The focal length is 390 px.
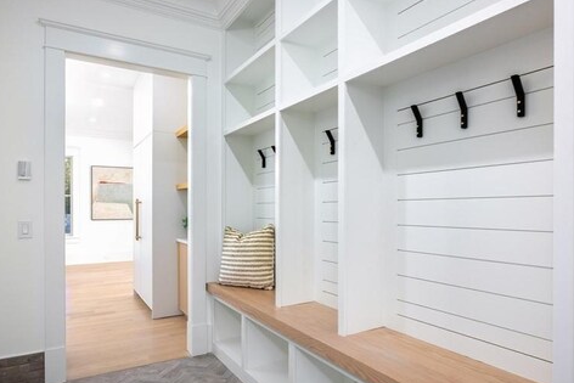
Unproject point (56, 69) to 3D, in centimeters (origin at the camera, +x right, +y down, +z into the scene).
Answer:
(-150, -79, 265)

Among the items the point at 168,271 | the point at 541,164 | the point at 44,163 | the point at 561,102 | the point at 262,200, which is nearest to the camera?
the point at 561,102

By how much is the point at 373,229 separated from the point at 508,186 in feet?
2.02

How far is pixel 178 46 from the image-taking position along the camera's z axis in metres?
3.06

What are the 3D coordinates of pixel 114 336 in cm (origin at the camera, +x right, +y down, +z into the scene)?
(-154, 130, 350)

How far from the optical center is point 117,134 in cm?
862

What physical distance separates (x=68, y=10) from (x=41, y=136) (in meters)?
0.87

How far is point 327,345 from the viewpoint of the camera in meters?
1.63

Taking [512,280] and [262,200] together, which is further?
[262,200]

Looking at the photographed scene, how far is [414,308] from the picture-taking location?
1.72 m

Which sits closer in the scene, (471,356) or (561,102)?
(561,102)

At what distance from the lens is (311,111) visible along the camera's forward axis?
7.88ft

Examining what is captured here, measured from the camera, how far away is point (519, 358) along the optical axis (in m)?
1.29

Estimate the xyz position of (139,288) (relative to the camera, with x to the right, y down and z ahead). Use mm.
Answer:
(-1871, 1243, 4976)

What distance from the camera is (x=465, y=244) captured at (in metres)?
1.51

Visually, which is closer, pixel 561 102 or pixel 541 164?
pixel 561 102

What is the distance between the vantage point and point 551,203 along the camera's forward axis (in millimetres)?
1239

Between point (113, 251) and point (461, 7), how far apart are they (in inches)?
336

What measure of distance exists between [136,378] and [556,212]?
103 inches

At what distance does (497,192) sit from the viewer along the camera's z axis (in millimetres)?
1407

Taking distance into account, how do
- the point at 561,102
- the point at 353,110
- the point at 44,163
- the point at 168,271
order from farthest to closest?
the point at 168,271 > the point at 44,163 > the point at 353,110 > the point at 561,102

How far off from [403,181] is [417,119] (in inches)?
11.3

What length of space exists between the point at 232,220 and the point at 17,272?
143cm
